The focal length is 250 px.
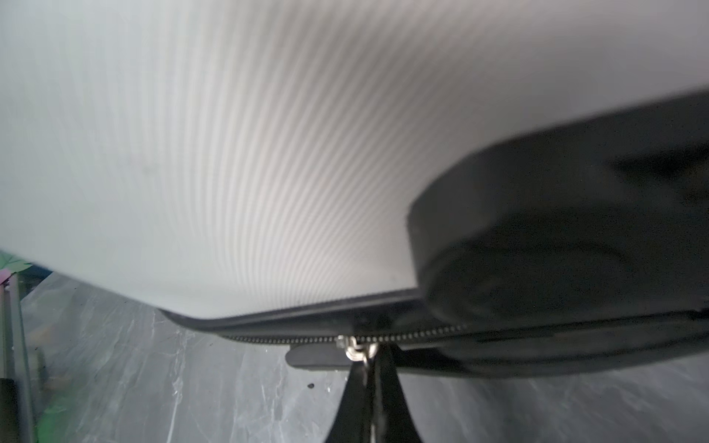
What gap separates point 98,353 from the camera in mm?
246

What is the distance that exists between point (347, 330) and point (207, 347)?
198 millimetres

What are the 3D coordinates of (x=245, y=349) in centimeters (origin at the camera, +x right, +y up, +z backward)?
(-10.2, -10.4, -20.2)

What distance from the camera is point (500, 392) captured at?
0.143 meters

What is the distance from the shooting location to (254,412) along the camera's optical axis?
0.174 meters

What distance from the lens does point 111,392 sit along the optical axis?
217 mm

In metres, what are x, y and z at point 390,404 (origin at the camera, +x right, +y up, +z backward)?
(0.005, -0.047, -0.065)

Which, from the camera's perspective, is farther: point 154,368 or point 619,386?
point 154,368

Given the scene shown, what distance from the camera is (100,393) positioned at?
0.719ft

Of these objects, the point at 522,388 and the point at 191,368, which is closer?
the point at 522,388

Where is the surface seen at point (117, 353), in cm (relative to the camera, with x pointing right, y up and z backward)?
(-24.4, -12.5, -23.9)

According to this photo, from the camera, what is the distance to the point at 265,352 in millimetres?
197

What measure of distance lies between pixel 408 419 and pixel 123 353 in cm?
31.2

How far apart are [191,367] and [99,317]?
0.536ft

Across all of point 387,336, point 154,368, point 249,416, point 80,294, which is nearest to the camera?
point 387,336

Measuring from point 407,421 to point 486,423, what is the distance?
11.3cm

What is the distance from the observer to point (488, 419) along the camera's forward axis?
0.138 metres

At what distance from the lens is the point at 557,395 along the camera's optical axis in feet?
0.445

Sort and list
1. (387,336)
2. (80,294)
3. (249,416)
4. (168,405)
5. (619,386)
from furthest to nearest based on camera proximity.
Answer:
1. (80,294)
2. (168,405)
3. (249,416)
4. (619,386)
5. (387,336)

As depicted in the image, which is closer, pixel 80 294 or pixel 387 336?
pixel 387 336

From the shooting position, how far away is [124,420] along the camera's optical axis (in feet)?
0.653
